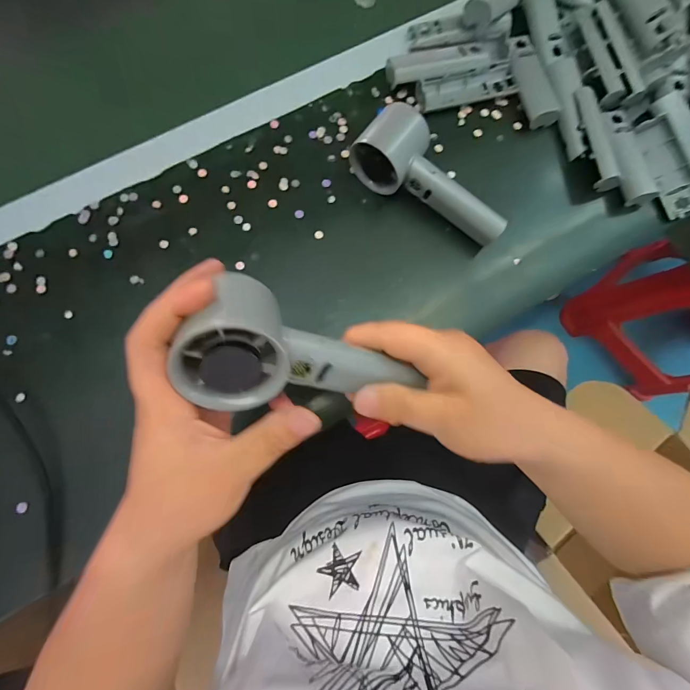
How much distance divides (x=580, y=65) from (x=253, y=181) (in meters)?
0.37

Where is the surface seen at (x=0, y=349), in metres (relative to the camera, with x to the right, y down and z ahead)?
(-0.314, 0.004, 0.311)

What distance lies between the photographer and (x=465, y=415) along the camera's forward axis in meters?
0.20

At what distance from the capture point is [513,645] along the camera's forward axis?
22.5 cm

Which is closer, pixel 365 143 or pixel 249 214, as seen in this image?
pixel 365 143

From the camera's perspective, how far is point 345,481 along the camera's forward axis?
0.44 metres

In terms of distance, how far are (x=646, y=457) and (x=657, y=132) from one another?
346mm

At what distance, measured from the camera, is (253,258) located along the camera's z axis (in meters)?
0.33

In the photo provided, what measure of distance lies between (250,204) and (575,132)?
34.6cm

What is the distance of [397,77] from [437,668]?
51.2 cm

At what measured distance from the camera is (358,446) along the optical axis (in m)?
0.45

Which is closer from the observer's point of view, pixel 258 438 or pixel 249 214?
pixel 258 438

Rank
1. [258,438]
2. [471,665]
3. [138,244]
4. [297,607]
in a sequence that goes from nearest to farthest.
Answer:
[258,438]
[471,665]
[297,607]
[138,244]

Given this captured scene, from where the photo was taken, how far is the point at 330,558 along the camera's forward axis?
0.31m

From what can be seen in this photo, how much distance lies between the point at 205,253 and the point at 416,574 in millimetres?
345

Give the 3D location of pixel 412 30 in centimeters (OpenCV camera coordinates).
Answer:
(7.5, -34.7, 37.4)

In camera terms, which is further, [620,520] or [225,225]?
[225,225]

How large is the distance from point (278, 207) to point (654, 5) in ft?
1.42

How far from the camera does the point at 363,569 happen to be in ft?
0.97

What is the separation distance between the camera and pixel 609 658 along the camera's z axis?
0.752 ft

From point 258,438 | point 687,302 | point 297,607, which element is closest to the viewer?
point 258,438

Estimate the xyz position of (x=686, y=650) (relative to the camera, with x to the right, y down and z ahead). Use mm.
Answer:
(215, 193, 214)

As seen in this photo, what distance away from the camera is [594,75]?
0.36 metres
